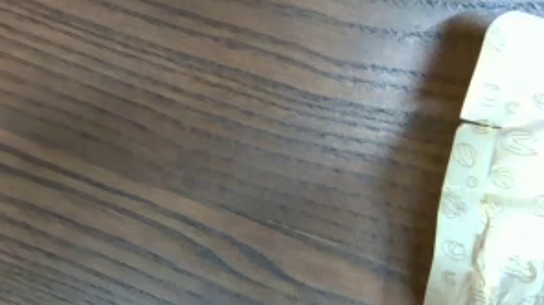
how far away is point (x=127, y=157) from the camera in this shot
Approx. 6.9 inches
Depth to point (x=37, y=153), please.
Approx. 6.9 inches
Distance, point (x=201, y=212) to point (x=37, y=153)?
Approx. 2.1 inches
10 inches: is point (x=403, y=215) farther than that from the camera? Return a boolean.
False
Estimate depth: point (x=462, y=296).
Approx. 5.6 inches
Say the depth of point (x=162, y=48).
Approx. 6.7 inches
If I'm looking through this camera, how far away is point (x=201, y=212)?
Approx. 6.9 inches
